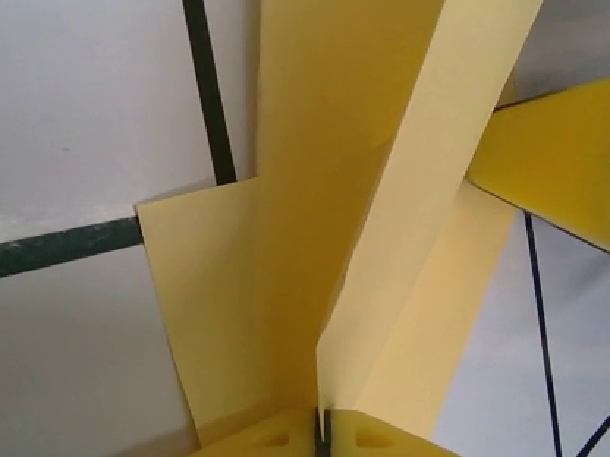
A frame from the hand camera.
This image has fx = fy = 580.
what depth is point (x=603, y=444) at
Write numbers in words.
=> nineteen centimetres
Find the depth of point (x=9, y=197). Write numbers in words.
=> seven centimetres
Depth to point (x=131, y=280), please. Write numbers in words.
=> eight centimetres
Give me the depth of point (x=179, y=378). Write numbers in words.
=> eight centimetres
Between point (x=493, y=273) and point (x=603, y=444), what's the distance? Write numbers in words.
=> nine centimetres
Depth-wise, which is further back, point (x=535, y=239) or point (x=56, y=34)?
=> point (x=535, y=239)
